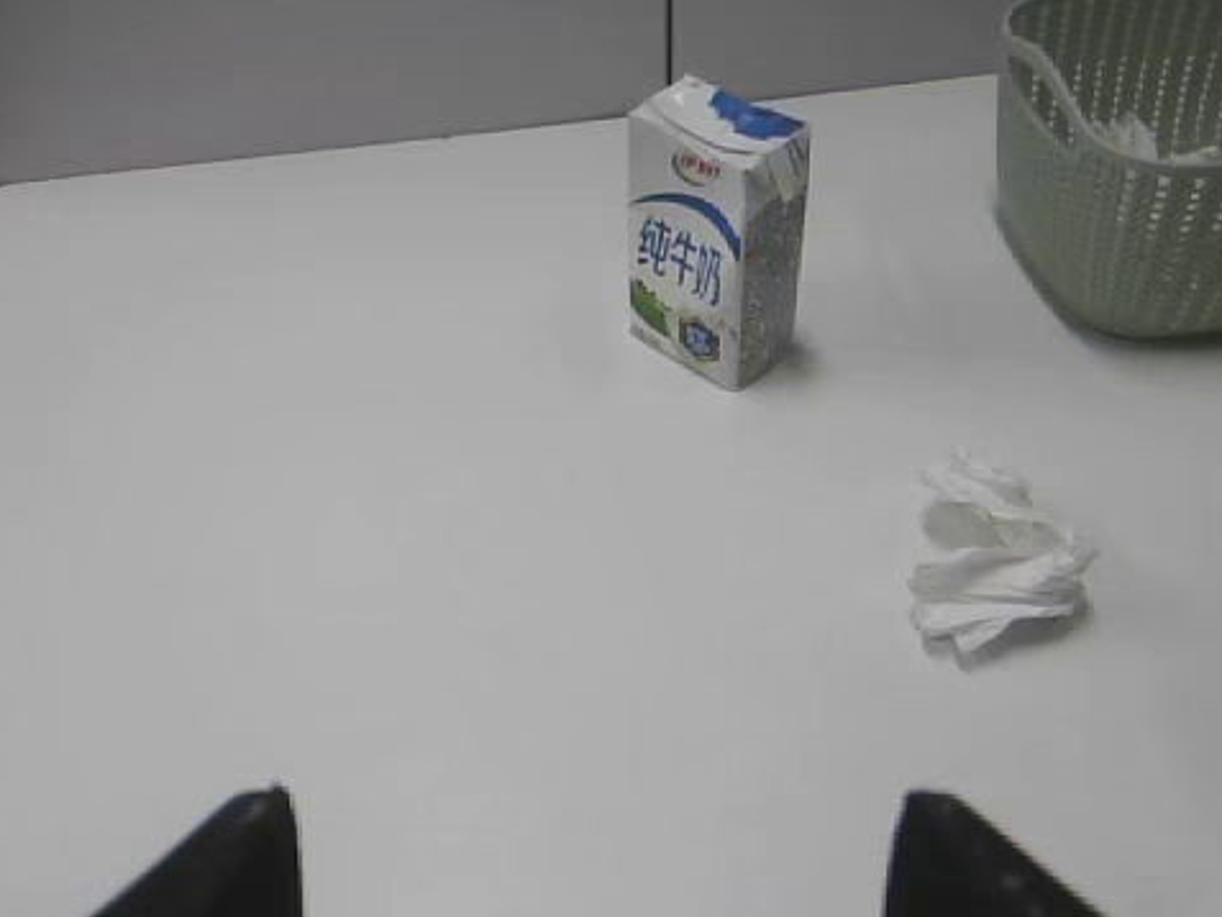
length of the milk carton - 11 cm.
